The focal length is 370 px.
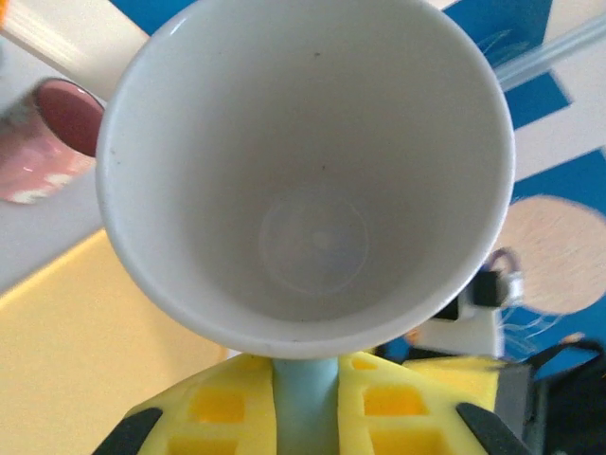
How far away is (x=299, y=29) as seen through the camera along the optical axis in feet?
0.30

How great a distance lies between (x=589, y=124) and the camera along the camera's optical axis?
767 mm

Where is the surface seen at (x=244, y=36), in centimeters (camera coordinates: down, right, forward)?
(-4.7, -1.4, 9.1)

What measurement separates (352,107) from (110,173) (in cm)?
7.0

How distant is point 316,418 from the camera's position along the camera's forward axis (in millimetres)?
64

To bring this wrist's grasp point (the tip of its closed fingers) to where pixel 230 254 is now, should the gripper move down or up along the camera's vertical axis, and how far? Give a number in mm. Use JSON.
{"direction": "up", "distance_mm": 26}

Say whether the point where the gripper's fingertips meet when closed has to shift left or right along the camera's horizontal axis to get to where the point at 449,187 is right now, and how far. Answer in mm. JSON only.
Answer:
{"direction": "right", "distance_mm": 35}

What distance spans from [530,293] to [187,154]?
818 mm

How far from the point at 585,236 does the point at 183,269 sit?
86.7 cm

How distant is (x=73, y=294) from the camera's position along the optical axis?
0.41 m

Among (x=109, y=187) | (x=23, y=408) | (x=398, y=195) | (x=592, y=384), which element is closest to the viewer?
(x=109, y=187)

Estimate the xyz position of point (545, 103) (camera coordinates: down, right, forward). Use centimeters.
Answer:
(-27.1, 53.3, 81.1)

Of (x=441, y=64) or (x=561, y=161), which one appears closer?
(x=441, y=64)

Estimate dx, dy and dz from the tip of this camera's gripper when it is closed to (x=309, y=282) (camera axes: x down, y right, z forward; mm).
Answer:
(-14, 1, 46)

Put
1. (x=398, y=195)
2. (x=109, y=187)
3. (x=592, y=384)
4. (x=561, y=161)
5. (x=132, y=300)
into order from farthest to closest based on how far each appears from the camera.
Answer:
(x=561, y=161), (x=132, y=300), (x=592, y=384), (x=398, y=195), (x=109, y=187)

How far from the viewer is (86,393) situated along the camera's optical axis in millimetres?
379

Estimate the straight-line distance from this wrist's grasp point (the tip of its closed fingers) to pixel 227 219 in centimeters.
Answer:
5.5

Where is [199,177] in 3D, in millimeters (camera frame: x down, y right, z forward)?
(-14, -30, 108)

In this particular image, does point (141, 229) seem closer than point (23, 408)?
Yes

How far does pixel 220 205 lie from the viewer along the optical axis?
0.391 feet

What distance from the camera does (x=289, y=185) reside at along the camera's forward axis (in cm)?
14.2

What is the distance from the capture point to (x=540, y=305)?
0.73 metres

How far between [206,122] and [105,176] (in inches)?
1.50

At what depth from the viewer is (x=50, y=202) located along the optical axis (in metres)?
0.43

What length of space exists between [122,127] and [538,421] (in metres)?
0.23
